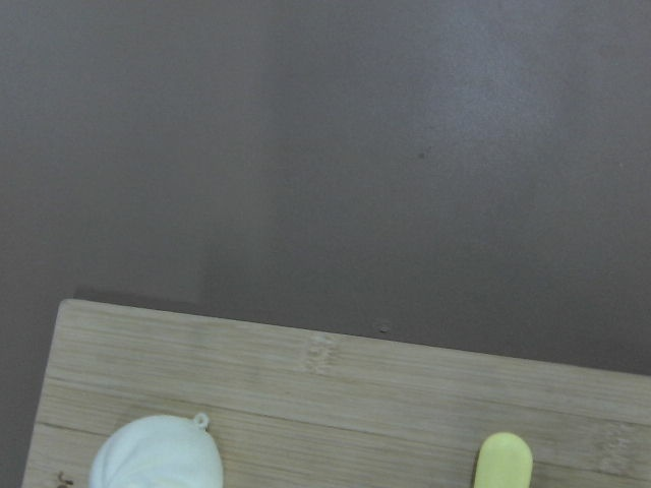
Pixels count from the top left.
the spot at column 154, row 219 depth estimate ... 27.1 cm.
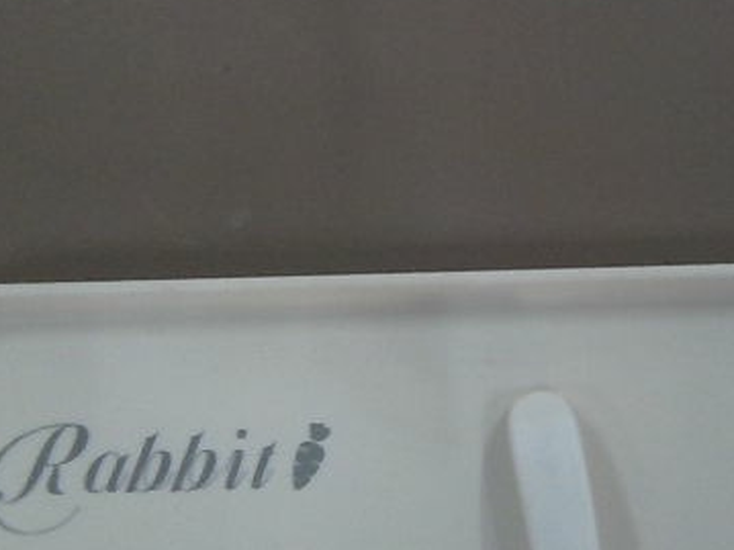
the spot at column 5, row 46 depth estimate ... 26.0 cm.
